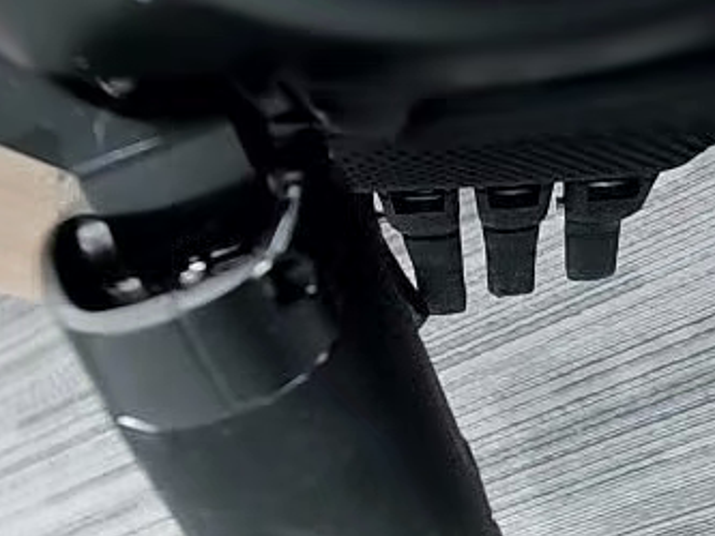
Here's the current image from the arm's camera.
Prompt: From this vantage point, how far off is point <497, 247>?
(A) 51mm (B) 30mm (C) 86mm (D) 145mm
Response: D

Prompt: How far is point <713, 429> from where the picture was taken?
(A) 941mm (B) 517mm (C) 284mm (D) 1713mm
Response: B

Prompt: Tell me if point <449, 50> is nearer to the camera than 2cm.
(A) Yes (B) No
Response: B

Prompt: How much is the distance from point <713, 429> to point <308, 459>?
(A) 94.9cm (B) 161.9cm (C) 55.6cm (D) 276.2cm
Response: C

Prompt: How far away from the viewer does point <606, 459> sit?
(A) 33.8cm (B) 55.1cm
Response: B

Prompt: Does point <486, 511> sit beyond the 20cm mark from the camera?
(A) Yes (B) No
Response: B

